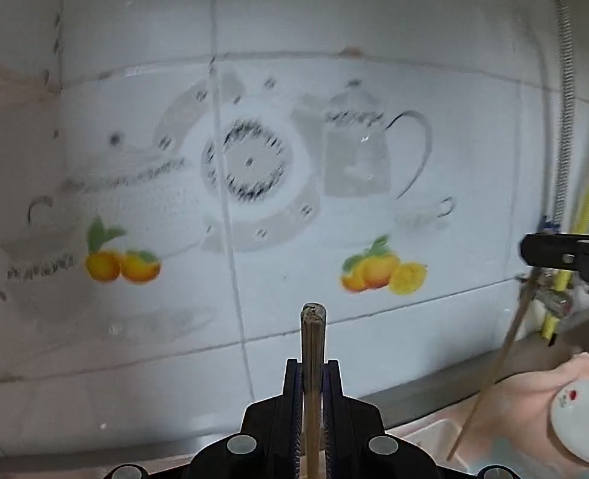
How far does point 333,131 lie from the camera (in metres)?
0.309

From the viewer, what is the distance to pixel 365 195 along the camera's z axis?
33.4 centimetres

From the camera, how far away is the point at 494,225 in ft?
1.288

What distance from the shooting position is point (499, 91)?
34.4cm

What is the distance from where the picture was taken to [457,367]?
43.6 centimetres

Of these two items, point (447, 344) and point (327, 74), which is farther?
point (447, 344)

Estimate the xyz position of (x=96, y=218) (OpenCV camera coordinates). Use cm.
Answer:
(-16.0, -2.0, 27.1)

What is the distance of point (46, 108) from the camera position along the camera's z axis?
0.766 feet

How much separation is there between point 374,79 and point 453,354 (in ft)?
1.131

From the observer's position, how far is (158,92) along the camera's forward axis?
26.0 centimetres

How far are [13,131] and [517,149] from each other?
504 mm

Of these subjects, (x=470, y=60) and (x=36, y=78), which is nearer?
(x=36, y=78)

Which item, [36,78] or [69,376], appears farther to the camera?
[69,376]

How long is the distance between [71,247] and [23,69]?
0.157m

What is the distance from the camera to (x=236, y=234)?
0.310m

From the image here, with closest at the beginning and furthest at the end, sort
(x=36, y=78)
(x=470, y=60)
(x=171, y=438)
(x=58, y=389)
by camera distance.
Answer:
(x=36, y=78)
(x=58, y=389)
(x=470, y=60)
(x=171, y=438)

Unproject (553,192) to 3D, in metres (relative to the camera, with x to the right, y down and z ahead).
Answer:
(0.342, -0.072, 0.408)

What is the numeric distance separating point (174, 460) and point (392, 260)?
1.012 feet

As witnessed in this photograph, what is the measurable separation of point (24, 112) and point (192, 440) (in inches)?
14.09

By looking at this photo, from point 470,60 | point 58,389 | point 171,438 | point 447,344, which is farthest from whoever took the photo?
point 447,344

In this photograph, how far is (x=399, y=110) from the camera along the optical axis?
1.048 feet

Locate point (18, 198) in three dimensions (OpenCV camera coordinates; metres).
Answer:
(-0.227, -0.040, 0.244)

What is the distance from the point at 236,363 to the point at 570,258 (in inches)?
11.76
